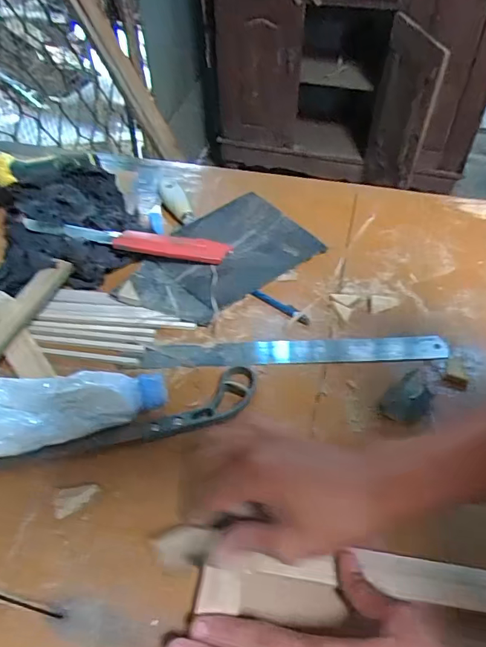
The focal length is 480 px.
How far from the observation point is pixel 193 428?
413 mm

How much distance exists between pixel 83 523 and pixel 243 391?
0.171 metres

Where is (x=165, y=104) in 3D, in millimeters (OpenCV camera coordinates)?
(-289, -821, 1806)

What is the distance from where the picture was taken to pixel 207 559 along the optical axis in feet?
1.077

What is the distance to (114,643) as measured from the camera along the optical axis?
0.310 m

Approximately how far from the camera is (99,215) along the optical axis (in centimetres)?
58.5

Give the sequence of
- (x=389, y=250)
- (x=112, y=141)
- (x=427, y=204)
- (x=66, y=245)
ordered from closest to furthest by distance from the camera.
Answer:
(x=66, y=245) < (x=389, y=250) < (x=427, y=204) < (x=112, y=141)

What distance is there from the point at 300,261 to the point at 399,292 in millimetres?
118

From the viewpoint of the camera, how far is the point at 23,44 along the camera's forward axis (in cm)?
124.6

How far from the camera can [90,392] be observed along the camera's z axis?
39.8 centimetres

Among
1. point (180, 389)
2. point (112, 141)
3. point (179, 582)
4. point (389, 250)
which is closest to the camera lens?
point (179, 582)

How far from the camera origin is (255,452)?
0.304 metres

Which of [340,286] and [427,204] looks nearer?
[340,286]

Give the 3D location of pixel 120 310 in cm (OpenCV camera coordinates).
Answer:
(-13.0, -1.4, 50.7)

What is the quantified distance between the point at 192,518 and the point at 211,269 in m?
0.295

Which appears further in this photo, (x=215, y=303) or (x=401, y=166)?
(x=401, y=166)

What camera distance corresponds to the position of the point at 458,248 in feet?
1.981

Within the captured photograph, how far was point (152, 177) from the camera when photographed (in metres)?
0.706

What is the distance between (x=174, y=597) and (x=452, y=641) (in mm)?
185

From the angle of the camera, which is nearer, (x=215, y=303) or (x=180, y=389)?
(x=180, y=389)

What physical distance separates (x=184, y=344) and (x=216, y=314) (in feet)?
0.163

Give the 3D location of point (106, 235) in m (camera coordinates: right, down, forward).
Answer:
(-0.153, -0.098, 0.538)

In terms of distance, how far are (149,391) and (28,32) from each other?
1226 mm
